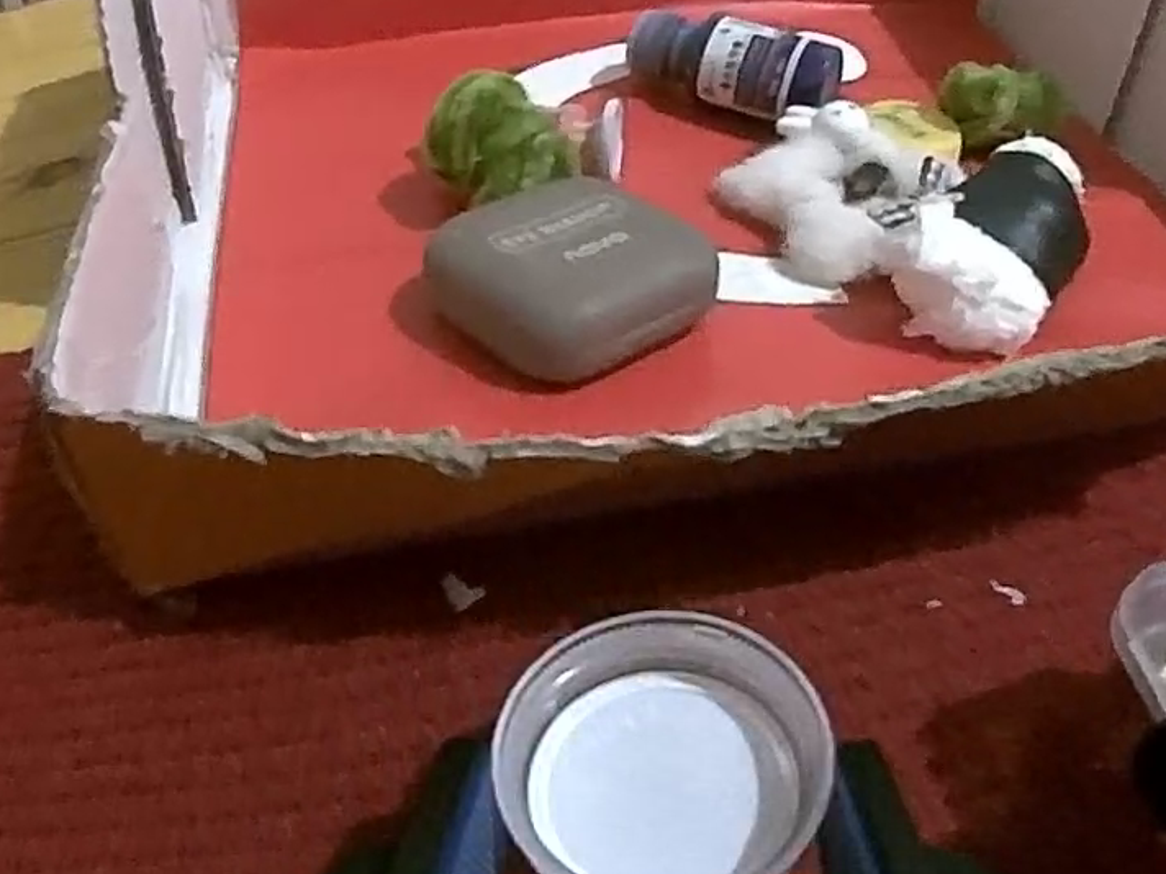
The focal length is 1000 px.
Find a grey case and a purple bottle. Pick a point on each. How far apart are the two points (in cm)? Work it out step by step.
Grey case: pixel (572, 277), depth ≈ 17.7 cm
Purple bottle: pixel (754, 71), depth ≈ 24.7 cm
Difference in the image plane ≈ 8.5 cm
Depth difference = 24.7 - 17.7 = 7.0 cm
Total distance = √(difference in the image plane² + depth difference²) = √(8.5² + 7.0²) = 11.0 cm
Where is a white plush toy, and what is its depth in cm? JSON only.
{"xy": [836, 166], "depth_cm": 23.1}
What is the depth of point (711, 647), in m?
0.13
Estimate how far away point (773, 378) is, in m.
0.19
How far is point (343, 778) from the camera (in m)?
0.14
